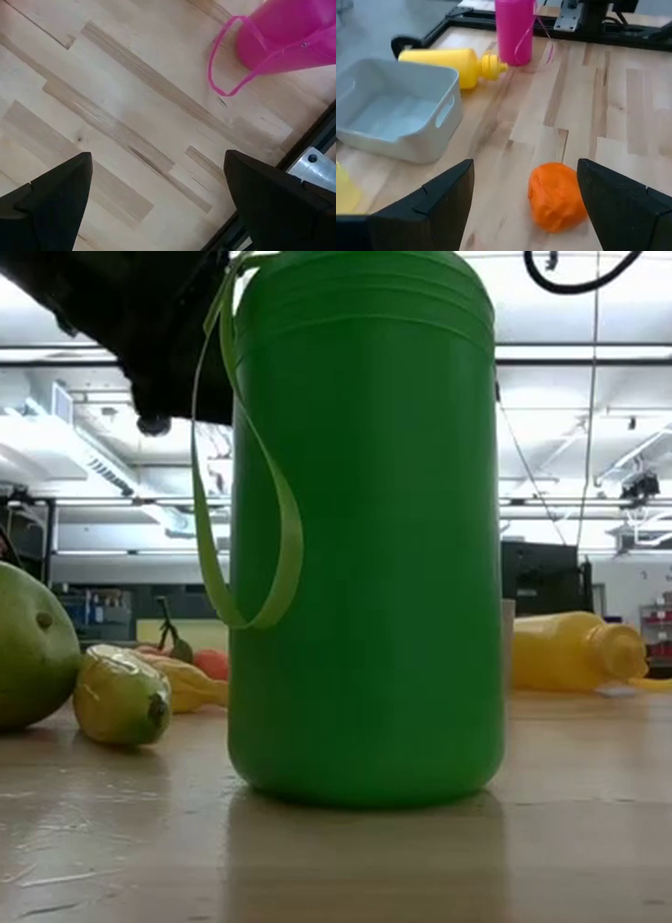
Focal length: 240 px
lateral correction for the pink bottle at (306, 33) (inches):
right 3.6
the pink bottle at (306, 33) depth along approach from the jaw tips (inches):
2.5
